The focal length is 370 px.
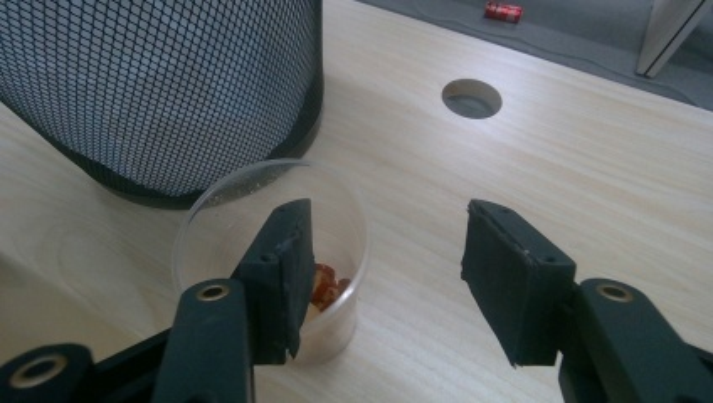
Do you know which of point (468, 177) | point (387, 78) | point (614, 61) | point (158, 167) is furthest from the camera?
point (614, 61)

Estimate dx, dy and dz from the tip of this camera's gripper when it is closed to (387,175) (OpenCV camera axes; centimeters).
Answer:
(1.5, -2.6, 16.7)

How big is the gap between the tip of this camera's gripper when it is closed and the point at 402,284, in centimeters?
13.5

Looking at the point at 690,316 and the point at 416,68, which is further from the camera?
the point at 416,68

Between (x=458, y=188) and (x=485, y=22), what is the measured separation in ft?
5.02

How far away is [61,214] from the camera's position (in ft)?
0.87

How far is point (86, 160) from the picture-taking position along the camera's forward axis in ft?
0.75

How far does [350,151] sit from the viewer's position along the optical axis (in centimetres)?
29.2

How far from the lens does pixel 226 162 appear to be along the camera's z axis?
23.7 cm

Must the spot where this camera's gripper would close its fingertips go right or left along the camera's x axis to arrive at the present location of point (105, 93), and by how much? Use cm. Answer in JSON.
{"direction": "left", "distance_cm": 12.8}

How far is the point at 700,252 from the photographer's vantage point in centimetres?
24.6

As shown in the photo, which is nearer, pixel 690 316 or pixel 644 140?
pixel 690 316

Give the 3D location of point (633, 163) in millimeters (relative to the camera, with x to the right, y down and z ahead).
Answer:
(218, -29, 285)

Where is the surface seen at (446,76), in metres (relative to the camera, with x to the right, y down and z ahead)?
(0.083, -0.115, 0.336)

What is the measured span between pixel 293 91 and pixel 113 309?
0.18 meters

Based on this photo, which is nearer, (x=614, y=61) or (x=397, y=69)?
(x=397, y=69)

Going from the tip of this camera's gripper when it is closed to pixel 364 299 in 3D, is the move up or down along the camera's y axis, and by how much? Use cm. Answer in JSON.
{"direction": "down", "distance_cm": 5.6}

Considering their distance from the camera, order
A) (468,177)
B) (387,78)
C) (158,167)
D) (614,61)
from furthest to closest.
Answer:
(614,61) → (387,78) → (468,177) → (158,167)

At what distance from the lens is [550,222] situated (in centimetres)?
25.9

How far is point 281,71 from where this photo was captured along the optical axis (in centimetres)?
21.7

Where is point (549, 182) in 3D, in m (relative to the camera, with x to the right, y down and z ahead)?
(0.146, -0.014, 0.275)

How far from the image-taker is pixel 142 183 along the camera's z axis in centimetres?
23.8

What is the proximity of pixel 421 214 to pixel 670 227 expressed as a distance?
176mm

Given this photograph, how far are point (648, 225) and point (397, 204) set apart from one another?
0.18 metres

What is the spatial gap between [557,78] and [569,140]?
0.08 meters

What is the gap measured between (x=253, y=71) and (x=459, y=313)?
0.616ft

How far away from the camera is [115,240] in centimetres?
25.5
